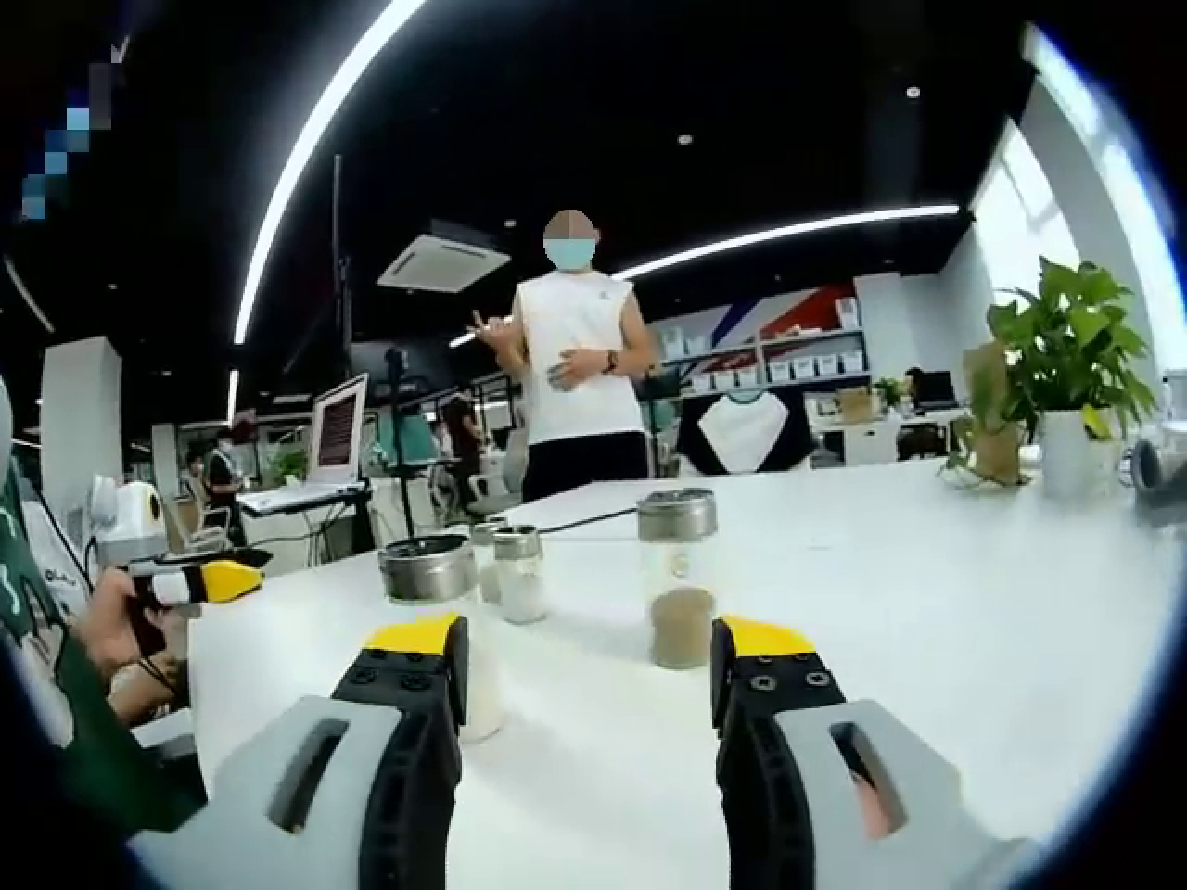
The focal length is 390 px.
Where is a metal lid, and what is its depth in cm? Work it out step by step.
Position in the image: (681, 514)
Endpoints: (638, 514), (714, 514)
Apparent size = 714 - 638 = 76 px
Actual size ≈ 4.9 cm
Depth = focal length · actual size / apparent size = 390 · 4.9 / 76 = 25.1 cm
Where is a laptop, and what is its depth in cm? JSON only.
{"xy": [336, 431], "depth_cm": 80.6}
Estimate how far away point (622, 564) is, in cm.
48.7
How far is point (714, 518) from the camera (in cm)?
24.5
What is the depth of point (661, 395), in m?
4.002
